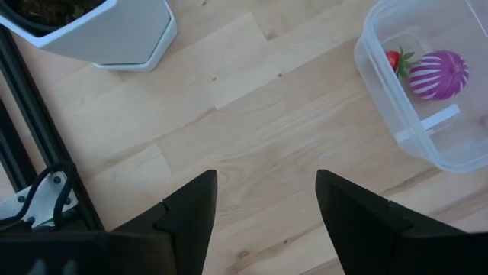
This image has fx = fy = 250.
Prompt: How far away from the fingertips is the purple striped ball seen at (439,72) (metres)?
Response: roughly 0.261m

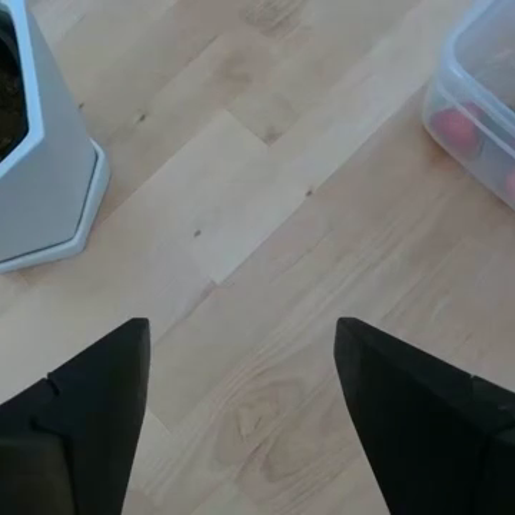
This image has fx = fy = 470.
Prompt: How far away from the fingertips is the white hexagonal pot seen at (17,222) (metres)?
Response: roughly 0.188m

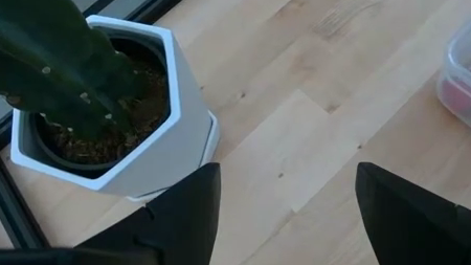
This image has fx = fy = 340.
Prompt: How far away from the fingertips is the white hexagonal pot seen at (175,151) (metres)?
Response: roughly 0.176m

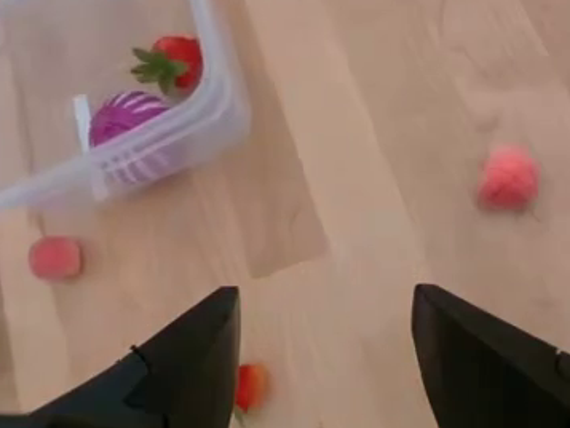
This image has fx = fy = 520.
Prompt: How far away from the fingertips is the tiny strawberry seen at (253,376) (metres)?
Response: roughly 0.189m

